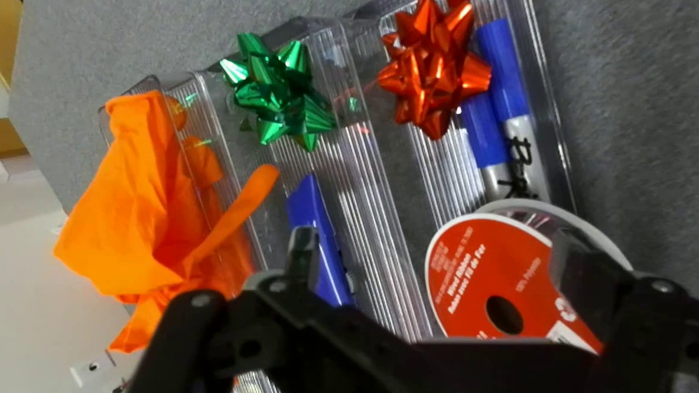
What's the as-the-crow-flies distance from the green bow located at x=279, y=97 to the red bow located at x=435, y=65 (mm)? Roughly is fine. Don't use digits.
seventy-nine millimetres
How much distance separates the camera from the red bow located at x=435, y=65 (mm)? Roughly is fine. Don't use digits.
two hundred two millimetres
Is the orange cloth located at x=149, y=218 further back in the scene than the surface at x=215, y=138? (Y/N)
N
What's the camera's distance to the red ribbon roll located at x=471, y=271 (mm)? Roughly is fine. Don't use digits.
two hundred eight millimetres
